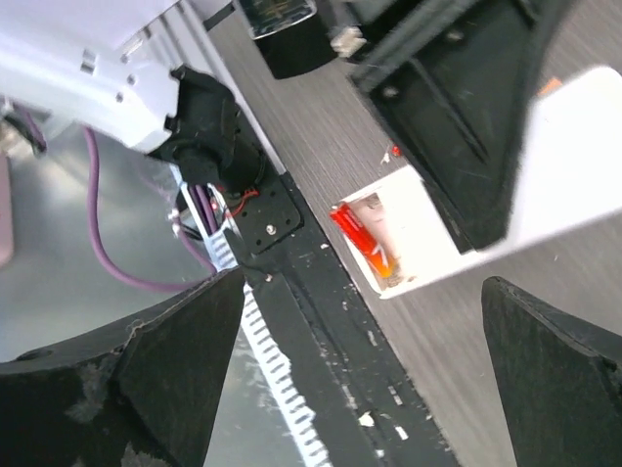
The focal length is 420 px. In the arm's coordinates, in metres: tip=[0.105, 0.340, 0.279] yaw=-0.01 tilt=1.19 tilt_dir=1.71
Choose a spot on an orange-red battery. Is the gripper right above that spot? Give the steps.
Orange-red battery: at (382, 262)
Spot straight below the gripper: (461, 330)
Gap right in the image: about -0.007 m
Gap up in the image: about 0.018 m
Image right, in the arm's axes = (cos(yaw), sin(yaw)) = (cos(-0.01), sin(-0.01)) = (1.000, -0.010)
Image up, in the arm's axes = (-sin(yaw), cos(yaw)) = (0.010, 1.000)
Move = gap right * image right + gap up * image up = -0.007 * (1.000, -0.010) + 0.018 * (0.010, 1.000) = (-0.007, 0.018) m
Target = tip + move = (0.105, 0.340) + (-0.007, 0.018) = (0.098, 0.358) m
Length of the move = sqrt((-0.007)^2 + 0.018^2) = 0.019 m
Lined up (within 0.02 m)? 0.019 < 0.02, so yes
